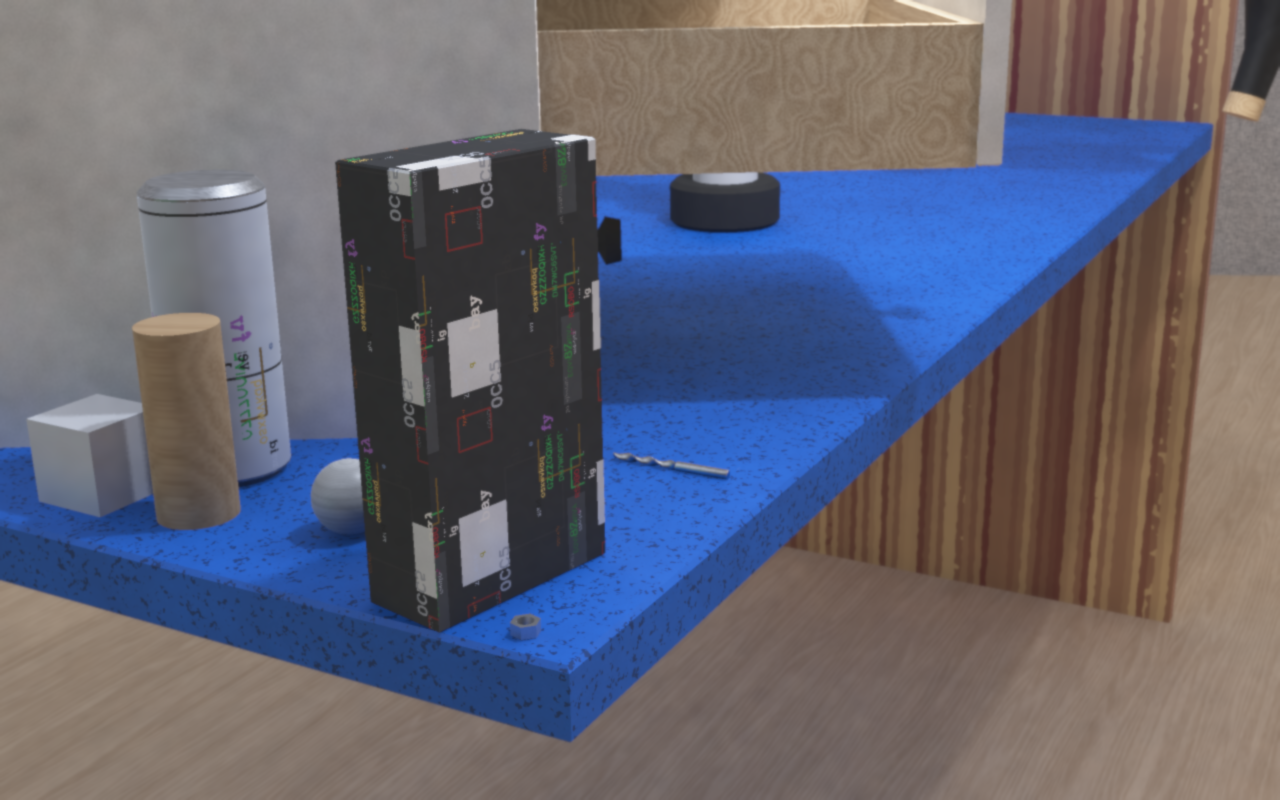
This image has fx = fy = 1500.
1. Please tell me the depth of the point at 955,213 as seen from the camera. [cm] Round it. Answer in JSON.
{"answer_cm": 120}
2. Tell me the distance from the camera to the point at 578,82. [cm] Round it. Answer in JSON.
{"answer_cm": 70}
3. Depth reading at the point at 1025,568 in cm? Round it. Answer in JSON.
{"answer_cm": 190}
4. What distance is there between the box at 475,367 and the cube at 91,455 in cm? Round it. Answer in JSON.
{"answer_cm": 21}
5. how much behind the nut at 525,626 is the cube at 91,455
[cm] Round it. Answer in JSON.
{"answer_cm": 10}
